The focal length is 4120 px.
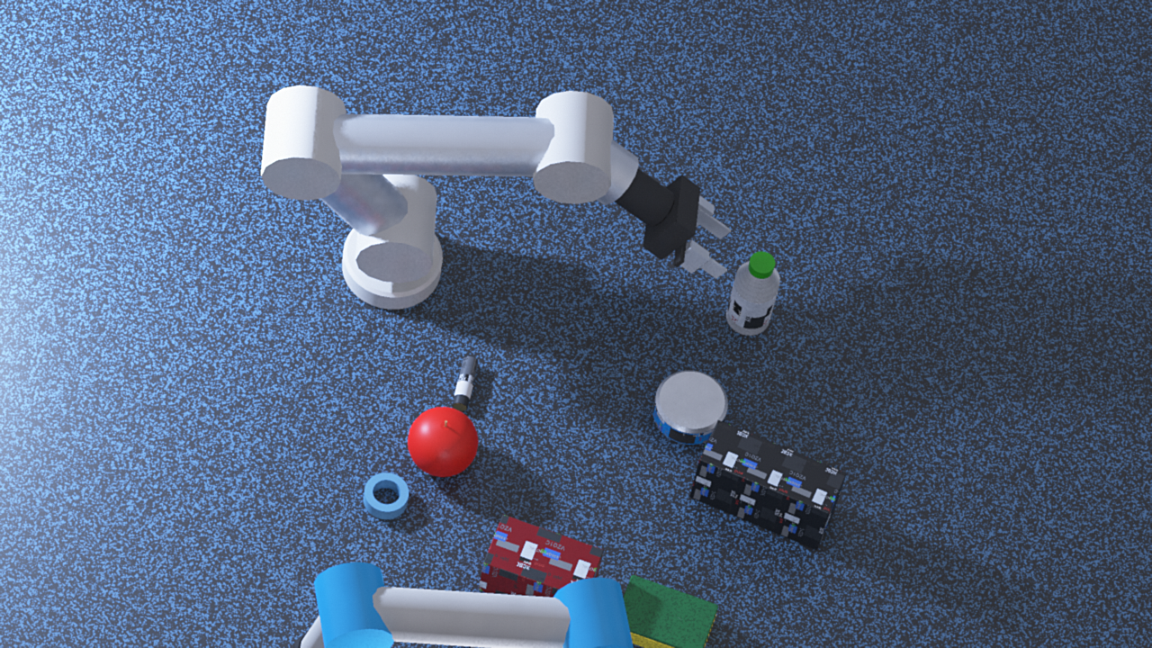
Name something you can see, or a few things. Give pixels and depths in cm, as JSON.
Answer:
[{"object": "can", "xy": [689, 407], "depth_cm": 479.4}, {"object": "bottle", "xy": [753, 294], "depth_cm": 482.0}]

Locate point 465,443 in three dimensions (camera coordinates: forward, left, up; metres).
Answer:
(4.704, 0.126, -0.136)

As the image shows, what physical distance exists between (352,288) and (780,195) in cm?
54.3

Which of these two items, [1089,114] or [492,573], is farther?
[1089,114]

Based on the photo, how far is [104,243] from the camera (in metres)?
4.868

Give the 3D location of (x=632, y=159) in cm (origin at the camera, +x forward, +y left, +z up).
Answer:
(474.6, -6.5, 18.9)

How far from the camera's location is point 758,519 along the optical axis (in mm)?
4750

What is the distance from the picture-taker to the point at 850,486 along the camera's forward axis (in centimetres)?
480.2

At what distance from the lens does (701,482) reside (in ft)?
15.534

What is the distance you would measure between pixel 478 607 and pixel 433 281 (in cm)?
78.8

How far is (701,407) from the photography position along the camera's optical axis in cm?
479.6

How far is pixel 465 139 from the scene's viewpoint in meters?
4.678

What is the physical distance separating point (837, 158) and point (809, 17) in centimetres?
21.1

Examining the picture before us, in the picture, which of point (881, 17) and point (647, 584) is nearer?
point (647, 584)

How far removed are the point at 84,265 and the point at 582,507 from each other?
65.7 cm

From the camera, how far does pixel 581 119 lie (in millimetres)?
4710

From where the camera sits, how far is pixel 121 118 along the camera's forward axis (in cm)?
496.2
